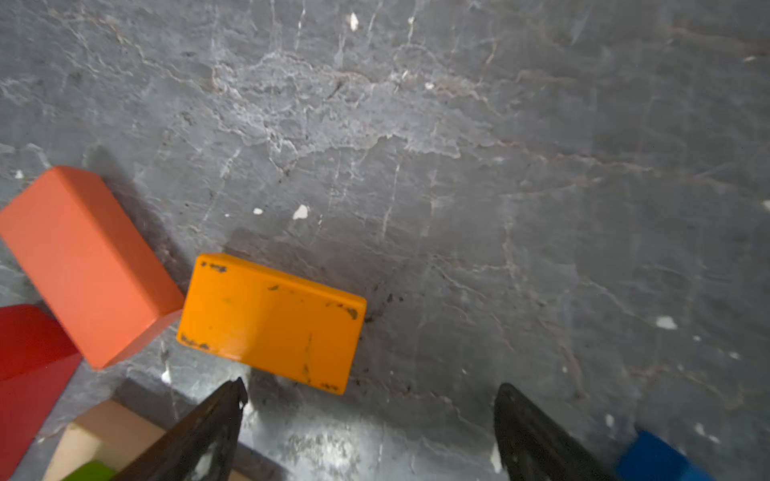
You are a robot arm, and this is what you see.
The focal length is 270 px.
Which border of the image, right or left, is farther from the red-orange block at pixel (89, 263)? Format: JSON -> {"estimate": "right"}
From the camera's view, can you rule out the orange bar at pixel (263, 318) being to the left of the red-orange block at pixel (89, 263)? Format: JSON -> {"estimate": "yes"}
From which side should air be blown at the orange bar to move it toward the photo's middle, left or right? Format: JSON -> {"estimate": "left"}
